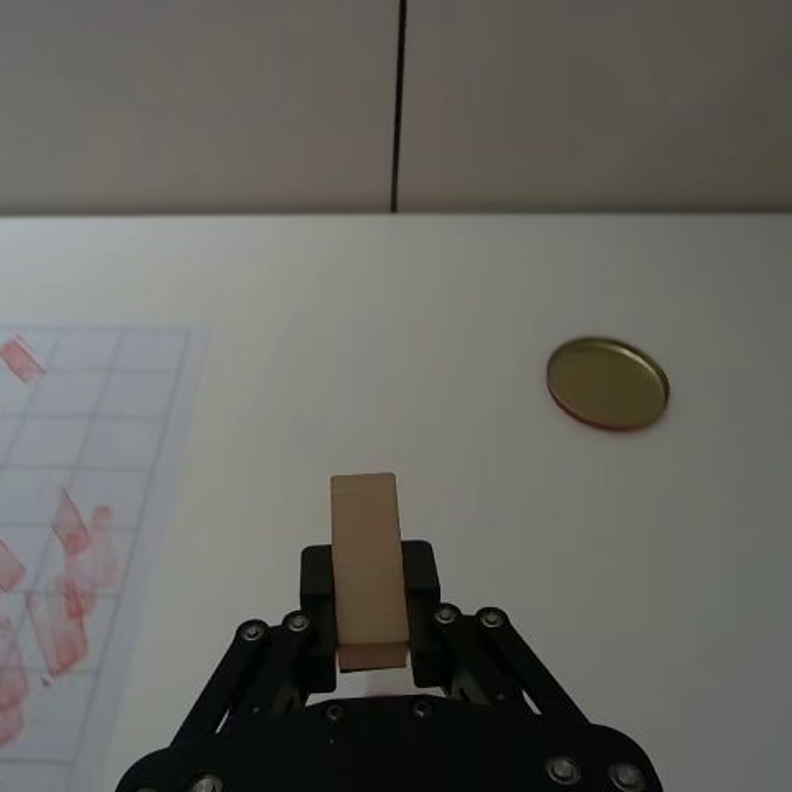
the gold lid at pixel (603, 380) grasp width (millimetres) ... 65
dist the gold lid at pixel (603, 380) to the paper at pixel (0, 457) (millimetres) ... 317
